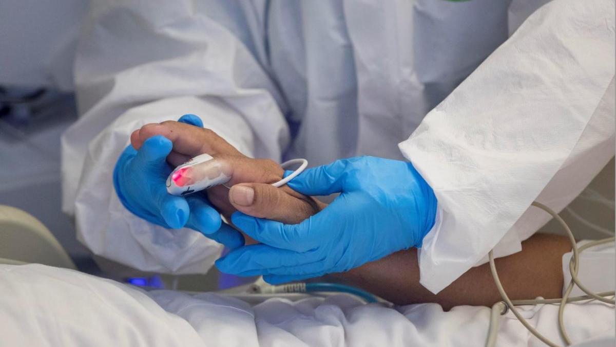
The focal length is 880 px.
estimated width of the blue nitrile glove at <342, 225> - 0.087 m
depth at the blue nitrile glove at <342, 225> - 0.708 m
